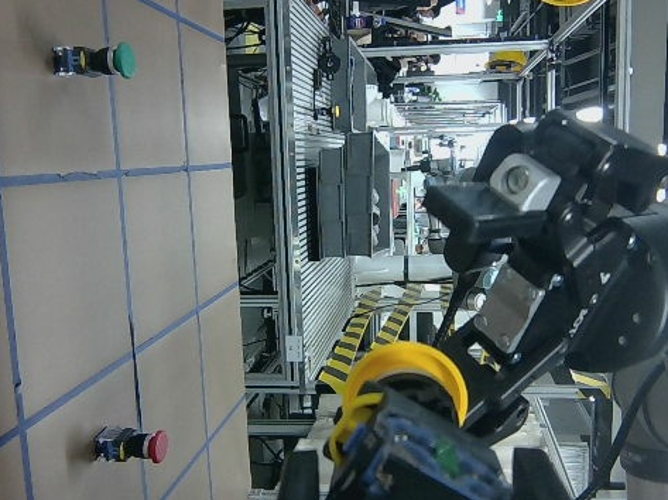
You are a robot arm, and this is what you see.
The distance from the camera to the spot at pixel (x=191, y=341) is 110 centimeters.
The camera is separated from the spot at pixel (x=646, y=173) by 25 centimeters.
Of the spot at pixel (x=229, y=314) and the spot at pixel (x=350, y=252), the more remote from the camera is the spot at pixel (x=350, y=252).
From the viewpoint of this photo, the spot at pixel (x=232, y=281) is 131 centimeters away.
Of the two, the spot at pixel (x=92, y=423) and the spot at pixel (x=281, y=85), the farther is the spot at pixel (x=281, y=85).
